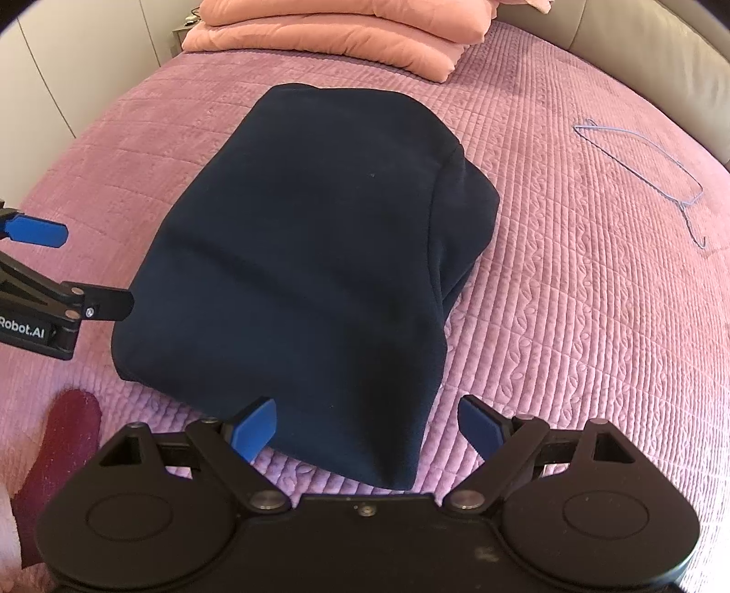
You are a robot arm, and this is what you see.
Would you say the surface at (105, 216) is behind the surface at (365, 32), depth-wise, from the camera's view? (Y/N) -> N
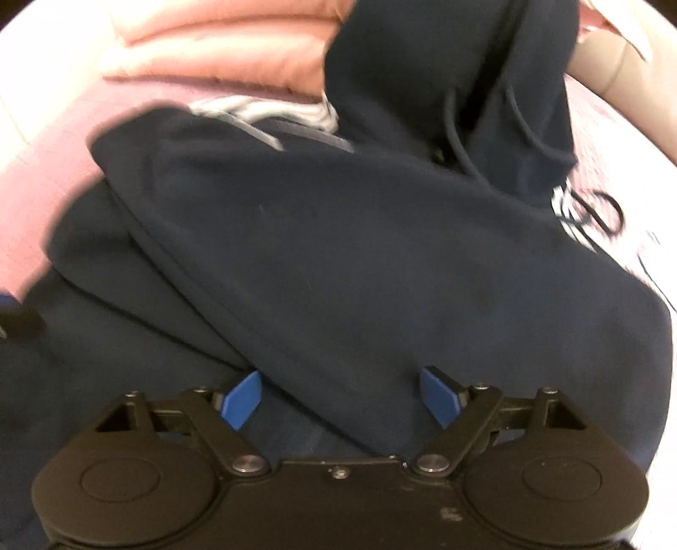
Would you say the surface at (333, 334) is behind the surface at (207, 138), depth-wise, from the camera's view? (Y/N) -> N
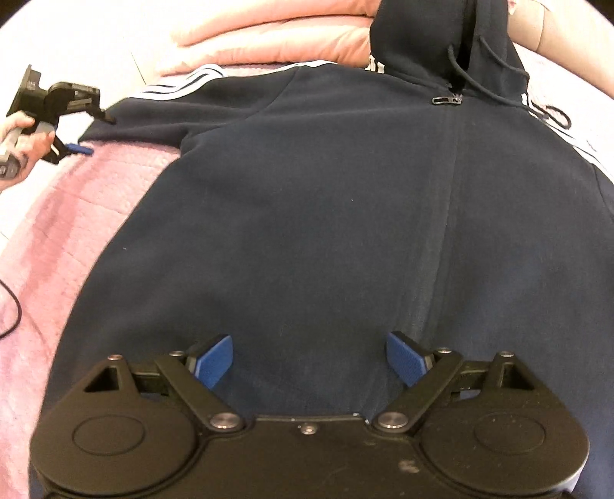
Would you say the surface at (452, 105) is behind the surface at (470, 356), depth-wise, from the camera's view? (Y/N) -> Y
